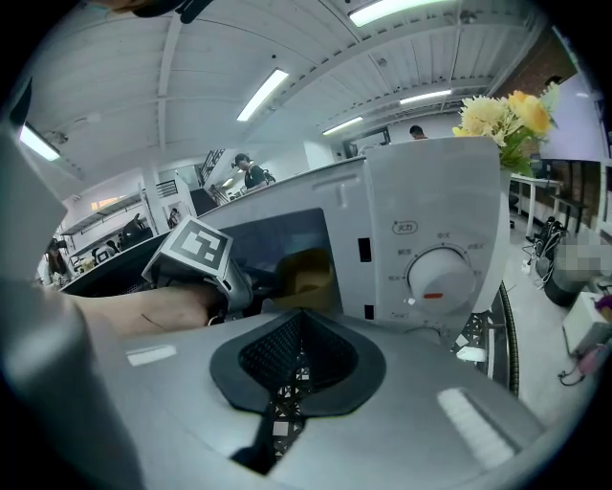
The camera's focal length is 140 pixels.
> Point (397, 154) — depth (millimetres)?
Roughly 60 mm from the viewpoint.
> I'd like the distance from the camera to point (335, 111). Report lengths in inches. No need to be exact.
About 120 in from the camera.
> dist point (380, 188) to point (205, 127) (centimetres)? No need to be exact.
Approximately 377 cm.
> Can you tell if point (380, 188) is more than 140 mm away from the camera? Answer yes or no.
no
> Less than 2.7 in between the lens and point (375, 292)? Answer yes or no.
no
